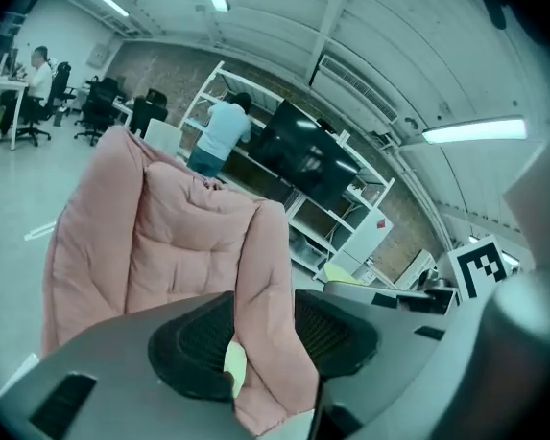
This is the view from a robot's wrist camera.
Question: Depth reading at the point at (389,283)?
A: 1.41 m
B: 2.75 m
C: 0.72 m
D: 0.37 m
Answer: B

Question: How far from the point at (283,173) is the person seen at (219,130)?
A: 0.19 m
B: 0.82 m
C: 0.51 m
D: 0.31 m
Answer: B

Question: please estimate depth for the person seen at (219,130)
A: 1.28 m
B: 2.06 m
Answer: A

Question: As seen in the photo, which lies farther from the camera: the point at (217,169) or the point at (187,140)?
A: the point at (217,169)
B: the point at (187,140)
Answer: B

